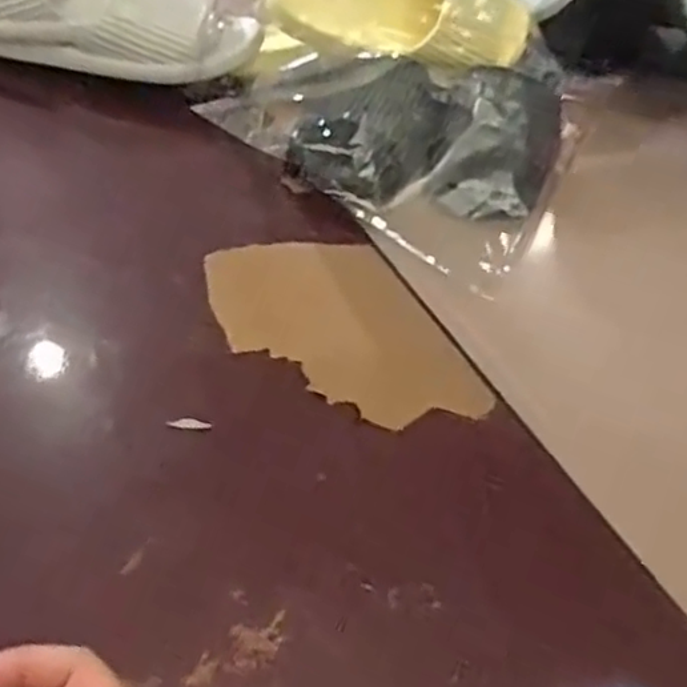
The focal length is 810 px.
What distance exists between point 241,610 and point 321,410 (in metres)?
0.131

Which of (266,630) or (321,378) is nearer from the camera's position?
(266,630)

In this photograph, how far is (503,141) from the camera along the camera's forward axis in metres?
0.651

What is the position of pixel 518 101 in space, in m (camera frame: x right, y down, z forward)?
(0.145, -0.201, 0.667)

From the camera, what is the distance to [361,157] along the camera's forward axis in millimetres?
625

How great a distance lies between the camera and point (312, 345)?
1.739 ft

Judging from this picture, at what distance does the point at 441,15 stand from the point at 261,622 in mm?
520

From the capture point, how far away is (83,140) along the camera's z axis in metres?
0.731

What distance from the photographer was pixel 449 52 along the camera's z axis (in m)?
0.690

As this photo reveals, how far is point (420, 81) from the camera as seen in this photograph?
662 millimetres

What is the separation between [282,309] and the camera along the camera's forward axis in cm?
54.8

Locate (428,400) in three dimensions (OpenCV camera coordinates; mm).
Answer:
(52, 34, 515)

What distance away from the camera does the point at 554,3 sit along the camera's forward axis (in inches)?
31.32

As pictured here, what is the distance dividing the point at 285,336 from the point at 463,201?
199mm

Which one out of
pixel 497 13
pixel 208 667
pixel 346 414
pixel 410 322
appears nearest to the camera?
pixel 208 667

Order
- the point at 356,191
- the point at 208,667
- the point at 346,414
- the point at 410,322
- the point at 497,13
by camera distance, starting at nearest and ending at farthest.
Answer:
1. the point at 208,667
2. the point at 346,414
3. the point at 410,322
4. the point at 356,191
5. the point at 497,13

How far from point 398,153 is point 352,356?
0.196m

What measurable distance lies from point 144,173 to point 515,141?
13.38 inches

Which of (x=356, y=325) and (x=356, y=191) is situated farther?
(x=356, y=191)

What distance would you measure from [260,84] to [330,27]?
0.254ft

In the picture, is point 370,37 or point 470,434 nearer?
point 470,434

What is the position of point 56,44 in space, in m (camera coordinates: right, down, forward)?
(-0.252, -0.262, 0.671)

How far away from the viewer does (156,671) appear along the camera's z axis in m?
0.375
